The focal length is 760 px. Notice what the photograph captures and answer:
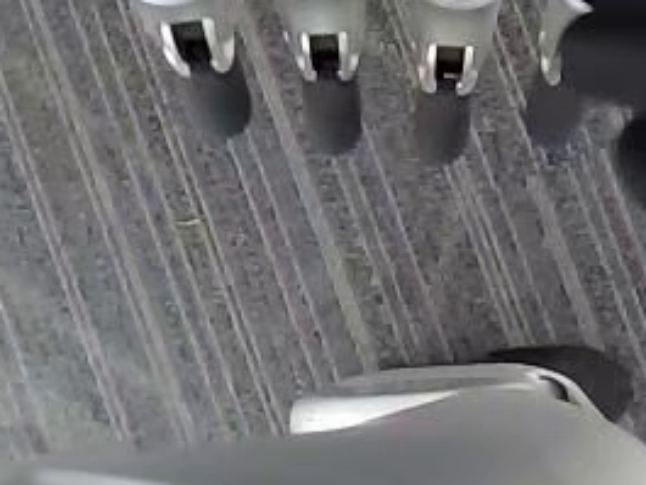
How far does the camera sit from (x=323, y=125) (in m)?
0.218

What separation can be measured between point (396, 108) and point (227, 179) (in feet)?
0.458

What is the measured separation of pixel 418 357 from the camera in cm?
55.8

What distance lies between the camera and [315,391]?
0.569 metres

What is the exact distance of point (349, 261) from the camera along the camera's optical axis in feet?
1.913

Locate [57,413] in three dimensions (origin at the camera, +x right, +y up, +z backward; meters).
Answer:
(-0.195, -0.130, -0.610)

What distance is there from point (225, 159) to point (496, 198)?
0.208 metres

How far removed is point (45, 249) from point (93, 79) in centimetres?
13.6

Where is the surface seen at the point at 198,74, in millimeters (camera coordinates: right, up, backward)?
(-26, 37, -180)

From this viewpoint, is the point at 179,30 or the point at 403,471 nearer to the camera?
the point at 403,471

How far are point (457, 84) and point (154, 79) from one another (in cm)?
46.4

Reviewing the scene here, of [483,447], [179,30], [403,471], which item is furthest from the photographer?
[179,30]

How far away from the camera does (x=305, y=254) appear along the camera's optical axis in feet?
1.940

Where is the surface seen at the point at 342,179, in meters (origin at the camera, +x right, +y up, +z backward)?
(0.017, 0.048, -0.591)

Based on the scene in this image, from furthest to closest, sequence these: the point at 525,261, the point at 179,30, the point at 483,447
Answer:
the point at 525,261, the point at 179,30, the point at 483,447

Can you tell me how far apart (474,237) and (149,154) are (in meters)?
0.257

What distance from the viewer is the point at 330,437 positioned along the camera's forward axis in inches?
4.12

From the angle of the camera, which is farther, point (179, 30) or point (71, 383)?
point (71, 383)

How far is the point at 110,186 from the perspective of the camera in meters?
0.625

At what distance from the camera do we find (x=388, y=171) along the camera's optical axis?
58.5 cm

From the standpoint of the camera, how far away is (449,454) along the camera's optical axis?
0.128 meters

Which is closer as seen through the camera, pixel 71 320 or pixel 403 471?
pixel 403 471

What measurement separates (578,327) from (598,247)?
2.45 inches
